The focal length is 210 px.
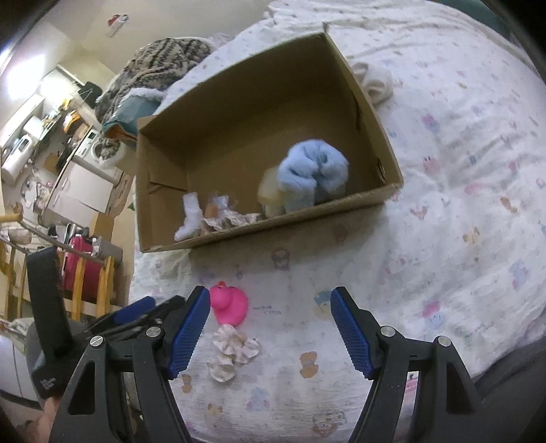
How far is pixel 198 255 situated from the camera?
281 mm

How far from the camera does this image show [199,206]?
0.967 ft

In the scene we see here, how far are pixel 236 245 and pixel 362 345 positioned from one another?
0.21m

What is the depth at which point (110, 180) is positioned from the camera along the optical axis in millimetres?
2159

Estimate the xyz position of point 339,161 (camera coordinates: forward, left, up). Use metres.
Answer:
(0.176, -0.062, 0.069)

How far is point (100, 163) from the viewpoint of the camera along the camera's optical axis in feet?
2.35

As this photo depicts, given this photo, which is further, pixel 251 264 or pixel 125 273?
pixel 125 273

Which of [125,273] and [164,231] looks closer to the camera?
[164,231]

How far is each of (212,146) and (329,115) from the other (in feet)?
0.61

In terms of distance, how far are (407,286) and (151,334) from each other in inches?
7.44

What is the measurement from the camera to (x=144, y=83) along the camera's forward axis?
48.9 cm

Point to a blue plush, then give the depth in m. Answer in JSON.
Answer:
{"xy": [314, 170], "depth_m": 0.185}

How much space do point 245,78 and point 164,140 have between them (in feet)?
0.54

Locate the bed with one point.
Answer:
(461, 239)

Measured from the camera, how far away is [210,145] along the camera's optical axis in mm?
307

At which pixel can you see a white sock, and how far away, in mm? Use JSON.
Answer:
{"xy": [189, 215], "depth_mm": 288}

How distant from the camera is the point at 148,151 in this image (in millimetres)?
252

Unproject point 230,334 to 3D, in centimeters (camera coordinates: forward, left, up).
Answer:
(20.5, 4.4, -10.5)

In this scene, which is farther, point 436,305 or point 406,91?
point 406,91

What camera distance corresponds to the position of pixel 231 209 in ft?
0.92
